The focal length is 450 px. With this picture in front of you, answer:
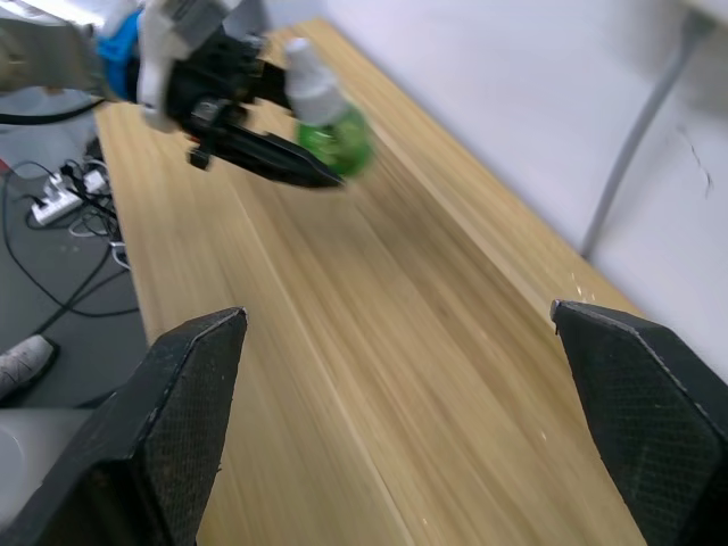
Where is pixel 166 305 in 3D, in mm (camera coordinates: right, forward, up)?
(-158, 352, -27)

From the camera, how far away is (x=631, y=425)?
2.88 inches

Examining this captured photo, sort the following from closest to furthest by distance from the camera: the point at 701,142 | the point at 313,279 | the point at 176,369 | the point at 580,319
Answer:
the point at 176,369, the point at 580,319, the point at 701,142, the point at 313,279

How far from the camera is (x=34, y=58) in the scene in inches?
10.09

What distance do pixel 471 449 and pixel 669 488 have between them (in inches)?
8.69

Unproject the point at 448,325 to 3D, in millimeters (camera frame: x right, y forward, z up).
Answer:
(61, 322, -40)

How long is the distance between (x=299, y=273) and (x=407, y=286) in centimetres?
8.8

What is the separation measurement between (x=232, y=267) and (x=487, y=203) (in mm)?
223

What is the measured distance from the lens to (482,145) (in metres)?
0.417

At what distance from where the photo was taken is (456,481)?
0.263 metres

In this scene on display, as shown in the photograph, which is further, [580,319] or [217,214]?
[217,214]

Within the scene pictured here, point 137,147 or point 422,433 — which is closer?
point 422,433

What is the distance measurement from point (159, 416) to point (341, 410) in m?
0.243

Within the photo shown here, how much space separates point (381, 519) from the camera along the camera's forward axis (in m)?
0.254

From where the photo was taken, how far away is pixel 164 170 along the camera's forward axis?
0.452m

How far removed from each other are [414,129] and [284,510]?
1.185 feet

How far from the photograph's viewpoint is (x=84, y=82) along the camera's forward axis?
0.267 meters

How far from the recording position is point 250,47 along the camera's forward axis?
0.824 feet

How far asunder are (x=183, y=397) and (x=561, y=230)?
354 millimetres

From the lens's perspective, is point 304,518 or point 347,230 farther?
point 347,230

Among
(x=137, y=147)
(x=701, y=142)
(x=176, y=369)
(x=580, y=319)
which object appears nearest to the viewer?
(x=176, y=369)

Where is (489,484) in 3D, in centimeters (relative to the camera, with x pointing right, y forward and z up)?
(7.3, 25.8, -12.5)

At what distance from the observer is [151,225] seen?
15.78 inches
